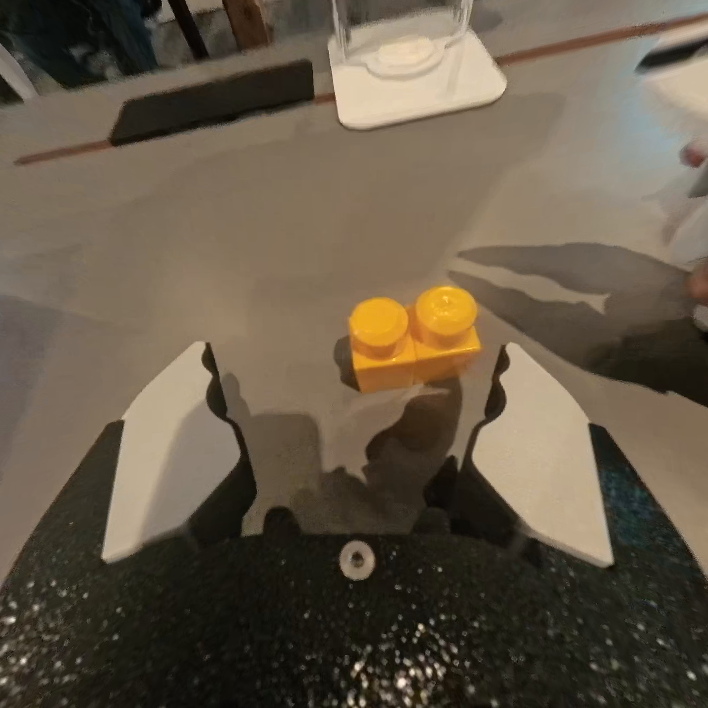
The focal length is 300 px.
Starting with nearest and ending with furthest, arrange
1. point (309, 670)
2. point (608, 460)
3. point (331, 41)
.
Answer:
point (309, 670) < point (608, 460) < point (331, 41)

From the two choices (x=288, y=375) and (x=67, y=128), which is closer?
(x=288, y=375)

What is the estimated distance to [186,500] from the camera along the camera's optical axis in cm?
6.2

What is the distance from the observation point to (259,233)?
254mm

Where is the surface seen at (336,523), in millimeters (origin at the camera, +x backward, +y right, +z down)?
(-154, -9, 87)

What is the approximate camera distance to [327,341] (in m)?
0.20

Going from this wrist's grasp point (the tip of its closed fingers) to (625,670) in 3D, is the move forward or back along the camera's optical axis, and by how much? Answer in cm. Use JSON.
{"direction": "back", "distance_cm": 10.4}

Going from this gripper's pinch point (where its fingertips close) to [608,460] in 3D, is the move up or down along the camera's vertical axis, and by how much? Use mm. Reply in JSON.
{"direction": "down", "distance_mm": 34}

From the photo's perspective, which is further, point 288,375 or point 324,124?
point 324,124

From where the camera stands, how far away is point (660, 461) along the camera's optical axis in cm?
14.6

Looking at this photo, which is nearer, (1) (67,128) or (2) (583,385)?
(2) (583,385)

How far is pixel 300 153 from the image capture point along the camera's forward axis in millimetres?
295

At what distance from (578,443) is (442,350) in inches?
2.96

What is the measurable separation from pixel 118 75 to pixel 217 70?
190.1cm

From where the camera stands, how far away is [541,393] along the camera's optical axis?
91 millimetres

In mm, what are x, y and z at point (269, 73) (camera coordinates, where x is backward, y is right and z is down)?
(-377, -107, -357)

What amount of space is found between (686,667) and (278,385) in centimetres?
17.9

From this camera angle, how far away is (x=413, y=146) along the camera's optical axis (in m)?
0.28

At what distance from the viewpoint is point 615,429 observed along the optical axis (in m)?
0.15

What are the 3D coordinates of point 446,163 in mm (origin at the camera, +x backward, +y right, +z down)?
(-261, 81, -167)

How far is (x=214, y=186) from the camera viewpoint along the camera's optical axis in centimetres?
29.0

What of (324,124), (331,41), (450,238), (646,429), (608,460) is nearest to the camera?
(608,460)

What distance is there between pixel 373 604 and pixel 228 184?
340 millimetres

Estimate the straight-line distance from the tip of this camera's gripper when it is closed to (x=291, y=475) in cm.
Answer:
8.8

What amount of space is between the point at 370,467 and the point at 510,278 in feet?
0.51

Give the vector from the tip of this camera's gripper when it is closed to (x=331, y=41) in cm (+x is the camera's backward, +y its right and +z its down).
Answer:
(-23.7, -3.0, -39.2)

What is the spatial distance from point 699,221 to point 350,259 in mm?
178
